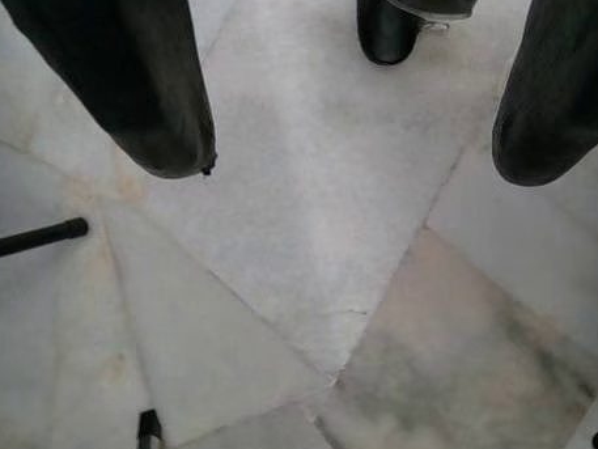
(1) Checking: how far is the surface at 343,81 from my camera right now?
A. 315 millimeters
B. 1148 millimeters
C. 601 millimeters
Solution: C. 601 millimeters
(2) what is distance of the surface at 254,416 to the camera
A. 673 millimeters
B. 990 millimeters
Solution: A. 673 millimeters
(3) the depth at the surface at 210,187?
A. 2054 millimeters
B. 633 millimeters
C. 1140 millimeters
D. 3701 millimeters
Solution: B. 633 millimeters
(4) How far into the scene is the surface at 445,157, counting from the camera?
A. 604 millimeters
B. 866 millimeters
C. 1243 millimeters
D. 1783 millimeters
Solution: A. 604 millimeters
